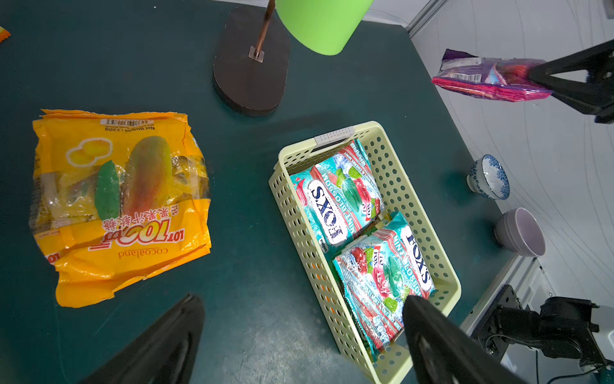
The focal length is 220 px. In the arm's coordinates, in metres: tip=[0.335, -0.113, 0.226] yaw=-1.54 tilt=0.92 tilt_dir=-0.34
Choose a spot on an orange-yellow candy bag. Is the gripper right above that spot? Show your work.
Orange-yellow candy bag: pixel (120, 195)
Going straight down, the gripper lands at: (232, 285)
Error right in the image: about -0.125 m
Error up in the image: about 0.082 m
Image right, in the arm's axes = (cos(yaw), sin(yaw)) = (cos(-1.54), sin(-1.54)) = (0.031, -1.000)
Image up, in the arm's axes = (-sin(yaw), cos(yaw)) = (1.000, 0.031)
Move = error right * image right + error up * image up = -0.125 * (0.031, -1.000) + 0.082 * (1.000, 0.031) = (0.078, 0.128) m
New position = tip + move = (0.335, -0.113) + (0.078, 0.128) = (0.413, 0.015) m
Length of the move = sqrt(0.078^2 + 0.128^2) = 0.150 m
Lined up (within 0.02 m)? 0.150 >= 0.02, so no
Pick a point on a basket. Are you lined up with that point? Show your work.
Basket: pixel (308, 152)
Going straight down, the gripper lands at: (232, 285)
Error right in the image: about 0.077 m
Error up in the image: about 0.167 m
Image right, in the arm's axes = (cos(yaw), sin(yaw)) = (cos(-1.54), sin(-1.54)) = (0.031, -1.000)
Image up, in the arm's axes = (-sin(yaw), cos(yaw)) = (1.000, 0.031)
Move = error right * image right + error up * image up = 0.077 * (0.031, -1.000) + 0.167 * (1.000, 0.031) = (0.169, -0.072) m
New position = tip + move = (0.335, -0.113) + (0.169, -0.072) = (0.504, -0.185) m
Length of the move = sqrt(0.169^2 + (-0.072)^2) = 0.184 m
Lined up (within 0.02 m)? 0.184 >= 0.02, so no
